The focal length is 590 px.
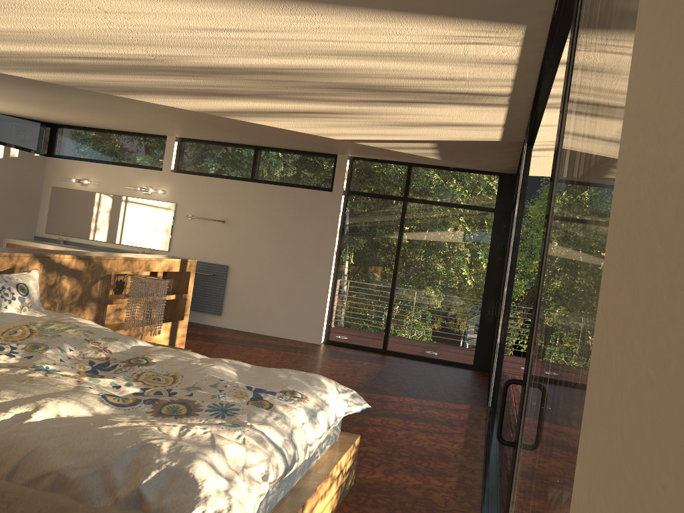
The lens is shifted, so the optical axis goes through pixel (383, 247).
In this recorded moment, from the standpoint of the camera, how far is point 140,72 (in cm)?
348

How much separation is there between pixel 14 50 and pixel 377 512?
9.95 feet

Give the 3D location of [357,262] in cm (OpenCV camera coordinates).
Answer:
(-33, 20, 769)

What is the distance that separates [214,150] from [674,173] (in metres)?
8.28

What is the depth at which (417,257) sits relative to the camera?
754 centimetres

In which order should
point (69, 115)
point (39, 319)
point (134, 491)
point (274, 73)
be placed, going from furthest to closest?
1. point (69, 115)
2. point (274, 73)
3. point (39, 319)
4. point (134, 491)

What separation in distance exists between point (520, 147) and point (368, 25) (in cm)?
326

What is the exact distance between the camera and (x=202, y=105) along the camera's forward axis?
4191 millimetres

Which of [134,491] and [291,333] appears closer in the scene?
[134,491]

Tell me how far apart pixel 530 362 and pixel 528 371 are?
0.08 ft

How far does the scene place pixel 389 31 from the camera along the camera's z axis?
9.62ft

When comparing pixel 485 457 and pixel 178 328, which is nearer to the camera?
pixel 485 457

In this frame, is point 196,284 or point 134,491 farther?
point 196,284

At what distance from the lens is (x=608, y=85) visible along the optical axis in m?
0.79

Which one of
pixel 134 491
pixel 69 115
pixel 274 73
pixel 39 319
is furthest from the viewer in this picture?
pixel 69 115

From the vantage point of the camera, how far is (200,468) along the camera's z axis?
1697 millimetres

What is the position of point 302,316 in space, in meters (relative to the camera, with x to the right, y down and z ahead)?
(-1.06, 0.90, 7.68)

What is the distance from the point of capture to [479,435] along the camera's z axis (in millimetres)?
4511

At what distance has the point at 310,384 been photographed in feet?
9.44

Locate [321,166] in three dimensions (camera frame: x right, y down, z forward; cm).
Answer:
(-81, -107, 780)

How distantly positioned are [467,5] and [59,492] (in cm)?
241

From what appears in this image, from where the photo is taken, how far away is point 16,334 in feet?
8.97

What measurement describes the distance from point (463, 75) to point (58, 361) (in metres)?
2.67
